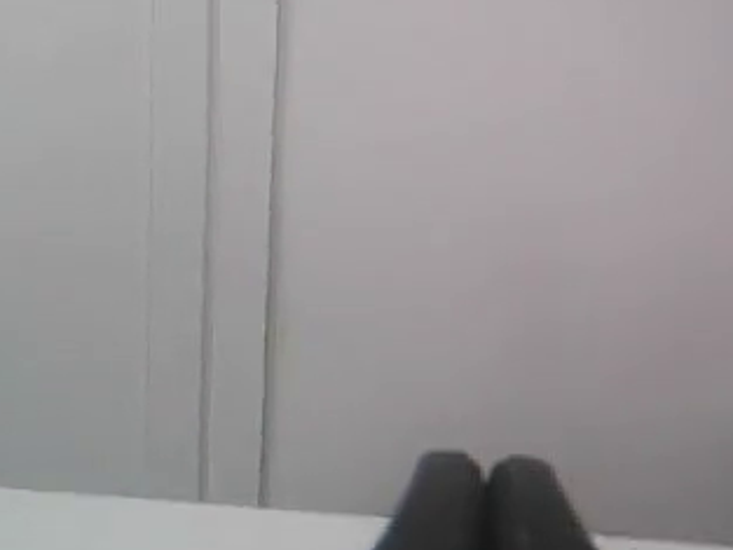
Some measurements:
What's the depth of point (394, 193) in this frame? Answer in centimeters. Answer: Its depth is about 102.2 cm.
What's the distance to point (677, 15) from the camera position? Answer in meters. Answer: Depth: 0.926 m.
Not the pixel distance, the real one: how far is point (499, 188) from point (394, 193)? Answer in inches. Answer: Looks like 3.7 in.
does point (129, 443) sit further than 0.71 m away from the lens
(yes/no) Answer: yes
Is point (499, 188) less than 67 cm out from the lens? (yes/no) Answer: no
